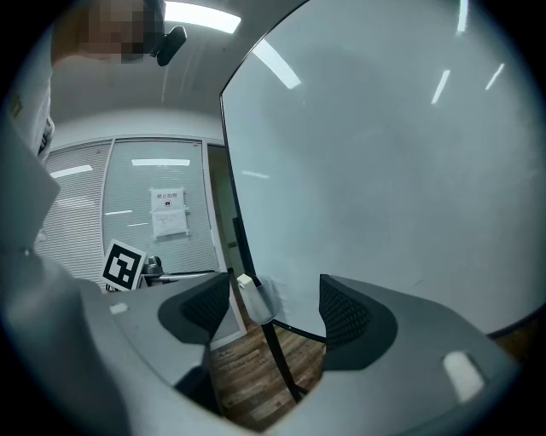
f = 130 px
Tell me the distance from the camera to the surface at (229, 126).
36.9 cm
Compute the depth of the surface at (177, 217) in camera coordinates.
107.4 cm
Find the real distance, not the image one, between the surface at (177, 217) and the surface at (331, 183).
134.5 cm
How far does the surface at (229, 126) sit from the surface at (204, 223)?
110.1 cm
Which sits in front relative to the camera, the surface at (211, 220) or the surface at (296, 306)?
The surface at (296, 306)
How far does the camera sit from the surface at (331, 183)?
17.6 cm
